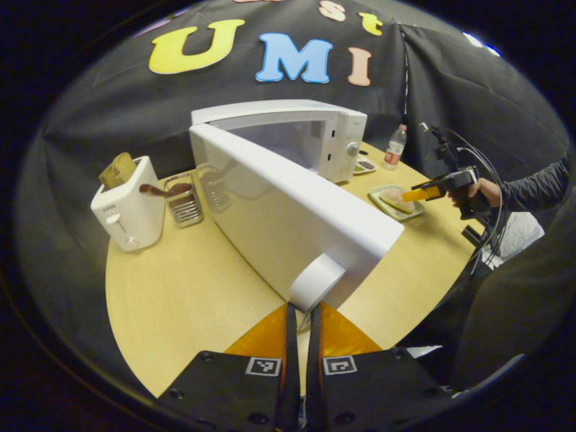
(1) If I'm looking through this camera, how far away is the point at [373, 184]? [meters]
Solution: 0.633 meters
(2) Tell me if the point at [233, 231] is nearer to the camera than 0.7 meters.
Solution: Yes
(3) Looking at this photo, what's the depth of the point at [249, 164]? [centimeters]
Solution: 16.2 centimeters
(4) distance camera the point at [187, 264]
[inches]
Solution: 14.2 inches
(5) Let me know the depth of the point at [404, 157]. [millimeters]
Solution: 1104 millimeters
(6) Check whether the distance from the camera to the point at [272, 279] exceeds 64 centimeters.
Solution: No
